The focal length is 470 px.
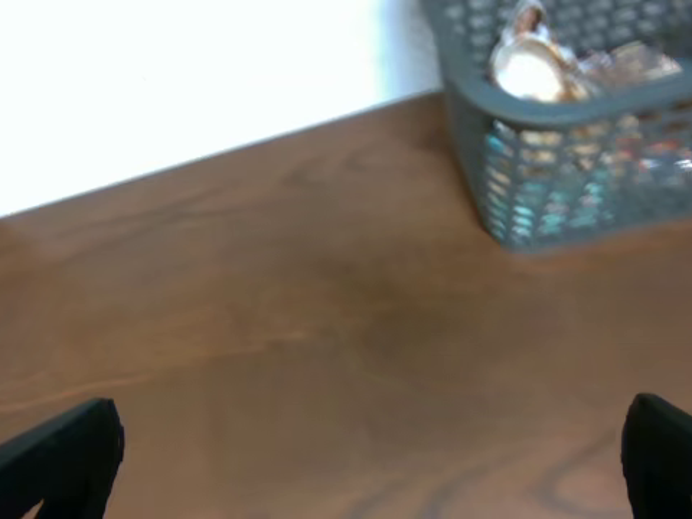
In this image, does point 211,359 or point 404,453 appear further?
point 211,359

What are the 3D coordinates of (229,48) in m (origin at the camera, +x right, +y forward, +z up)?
(-0.155, 0.622, 0.282)

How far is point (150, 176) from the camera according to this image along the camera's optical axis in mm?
770

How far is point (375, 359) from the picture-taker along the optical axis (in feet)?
1.776

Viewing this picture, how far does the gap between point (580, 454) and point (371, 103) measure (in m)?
0.555

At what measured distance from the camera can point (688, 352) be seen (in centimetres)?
48.0

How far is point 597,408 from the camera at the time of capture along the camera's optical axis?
0.471 metres

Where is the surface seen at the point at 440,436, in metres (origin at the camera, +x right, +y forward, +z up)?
(0.098, 0.487, -0.184)

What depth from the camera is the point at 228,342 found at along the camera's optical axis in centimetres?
58.9

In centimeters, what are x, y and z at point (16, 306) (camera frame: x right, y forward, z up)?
(-49.2, 68.9, -7.0)

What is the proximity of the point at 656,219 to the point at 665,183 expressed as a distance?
9.6 cm

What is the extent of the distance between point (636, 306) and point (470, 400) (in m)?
0.211

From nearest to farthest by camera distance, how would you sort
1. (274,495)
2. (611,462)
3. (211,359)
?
(611,462), (274,495), (211,359)

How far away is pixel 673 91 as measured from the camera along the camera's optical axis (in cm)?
31.5

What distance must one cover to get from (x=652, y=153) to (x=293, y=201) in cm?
44.1

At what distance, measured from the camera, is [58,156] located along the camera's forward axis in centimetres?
71.5

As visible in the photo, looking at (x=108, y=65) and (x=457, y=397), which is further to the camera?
(x=108, y=65)

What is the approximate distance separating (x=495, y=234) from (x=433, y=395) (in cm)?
20.1

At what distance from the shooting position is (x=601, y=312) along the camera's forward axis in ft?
1.696

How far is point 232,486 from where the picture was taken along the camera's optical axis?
0.502 m

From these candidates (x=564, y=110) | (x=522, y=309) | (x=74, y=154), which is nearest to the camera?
(x=564, y=110)

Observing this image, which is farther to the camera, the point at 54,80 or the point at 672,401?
the point at 54,80

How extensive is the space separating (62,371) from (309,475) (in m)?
0.370
